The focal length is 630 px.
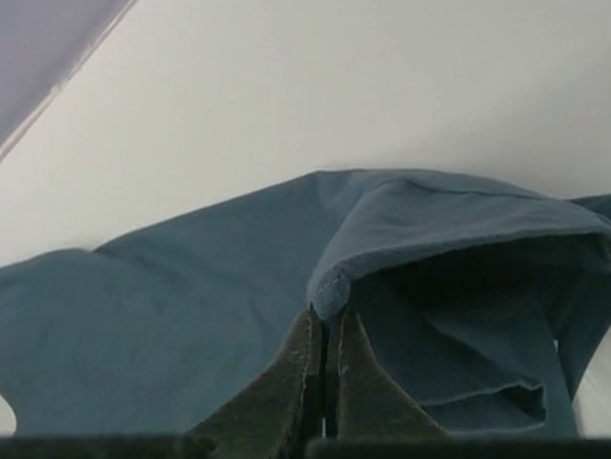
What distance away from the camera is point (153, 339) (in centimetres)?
52.2

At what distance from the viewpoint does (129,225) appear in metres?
0.561

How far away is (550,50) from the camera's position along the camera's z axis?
37.5cm

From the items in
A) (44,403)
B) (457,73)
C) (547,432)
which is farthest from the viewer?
(44,403)

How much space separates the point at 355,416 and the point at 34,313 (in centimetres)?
59.2

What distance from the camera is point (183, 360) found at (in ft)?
1.638

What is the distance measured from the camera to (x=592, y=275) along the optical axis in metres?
0.320

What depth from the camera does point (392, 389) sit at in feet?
0.312

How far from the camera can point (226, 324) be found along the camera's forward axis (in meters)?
0.481

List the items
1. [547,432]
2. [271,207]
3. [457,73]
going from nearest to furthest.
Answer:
[547,432] → [457,73] → [271,207]

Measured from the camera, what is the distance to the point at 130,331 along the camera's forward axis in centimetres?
53.8

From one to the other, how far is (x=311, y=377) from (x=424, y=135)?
0.333 meters

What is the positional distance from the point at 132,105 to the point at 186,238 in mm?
148

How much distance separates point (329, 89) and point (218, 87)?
11.0cm

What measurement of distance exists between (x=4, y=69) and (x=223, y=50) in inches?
9.38

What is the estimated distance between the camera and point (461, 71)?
0.407 metres

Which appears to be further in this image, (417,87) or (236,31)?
(236,31)

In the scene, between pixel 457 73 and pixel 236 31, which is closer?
pixel 457 73

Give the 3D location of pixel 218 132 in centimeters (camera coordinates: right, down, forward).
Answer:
(-6.9, -7.8, 51.8)

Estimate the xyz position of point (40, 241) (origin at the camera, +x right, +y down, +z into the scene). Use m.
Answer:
(-0.255, 0.012, 0.628)

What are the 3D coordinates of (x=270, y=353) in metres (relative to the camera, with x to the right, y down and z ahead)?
(-0.025, 0.089, 0.455)

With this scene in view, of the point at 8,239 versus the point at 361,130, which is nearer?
the point at 361,130

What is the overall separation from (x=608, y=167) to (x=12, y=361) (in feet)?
1.820
